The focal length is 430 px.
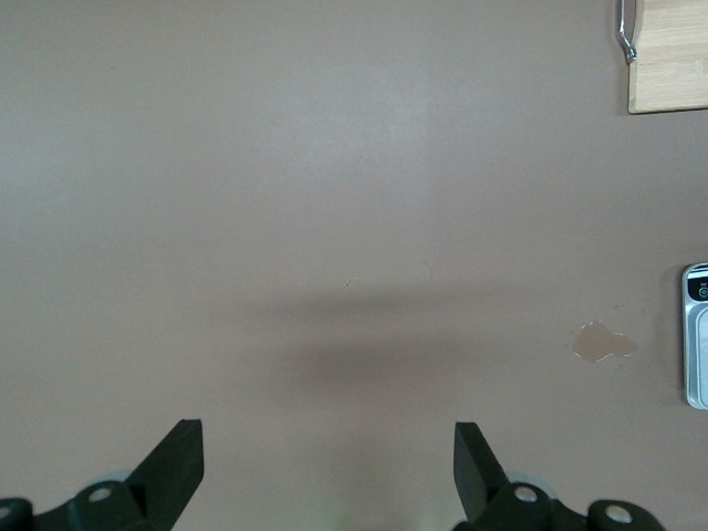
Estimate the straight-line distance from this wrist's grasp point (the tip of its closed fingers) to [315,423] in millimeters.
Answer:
503

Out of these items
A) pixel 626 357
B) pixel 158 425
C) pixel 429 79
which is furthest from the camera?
pixel 158 425

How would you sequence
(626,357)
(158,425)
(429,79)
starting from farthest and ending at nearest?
(158,425) > (626,357) > (429,79)

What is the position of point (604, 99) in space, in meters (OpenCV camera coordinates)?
(0.316, -0.219, 0.542)

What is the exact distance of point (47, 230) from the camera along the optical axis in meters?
0.608

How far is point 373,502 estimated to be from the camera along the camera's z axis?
653mm

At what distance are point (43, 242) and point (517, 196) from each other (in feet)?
2.192

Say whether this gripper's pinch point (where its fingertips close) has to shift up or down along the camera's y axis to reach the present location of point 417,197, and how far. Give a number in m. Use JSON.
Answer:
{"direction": "up", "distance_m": 0.160}

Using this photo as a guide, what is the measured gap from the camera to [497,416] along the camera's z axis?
62.0 centimetres

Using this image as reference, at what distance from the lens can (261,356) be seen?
62.3 cm

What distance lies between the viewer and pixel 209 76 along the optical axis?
1.845 ft

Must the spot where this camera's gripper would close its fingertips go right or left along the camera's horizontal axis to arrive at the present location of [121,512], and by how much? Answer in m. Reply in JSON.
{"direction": "left", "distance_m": 0.045}

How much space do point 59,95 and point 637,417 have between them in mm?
923

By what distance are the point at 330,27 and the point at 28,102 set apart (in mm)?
423

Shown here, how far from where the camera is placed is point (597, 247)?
57.3cm

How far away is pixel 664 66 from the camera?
528mm

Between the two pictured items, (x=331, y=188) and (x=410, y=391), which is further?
(x=410, y=391)

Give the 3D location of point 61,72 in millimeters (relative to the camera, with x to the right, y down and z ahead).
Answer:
(-398, -266, 571)

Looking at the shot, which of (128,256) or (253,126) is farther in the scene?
(128,256)

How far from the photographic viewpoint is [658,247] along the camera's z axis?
0.569 m

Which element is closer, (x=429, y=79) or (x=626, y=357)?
(x=429, y=79)

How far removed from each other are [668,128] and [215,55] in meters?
0.594

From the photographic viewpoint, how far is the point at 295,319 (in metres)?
0.611

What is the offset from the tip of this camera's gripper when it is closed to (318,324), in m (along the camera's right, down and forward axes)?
(-0.046, 0.015, 0.447)

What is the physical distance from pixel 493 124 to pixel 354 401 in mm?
428

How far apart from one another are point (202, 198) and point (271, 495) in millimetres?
460

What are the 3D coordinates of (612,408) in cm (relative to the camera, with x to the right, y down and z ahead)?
(36.5, 19.8, 60.9)
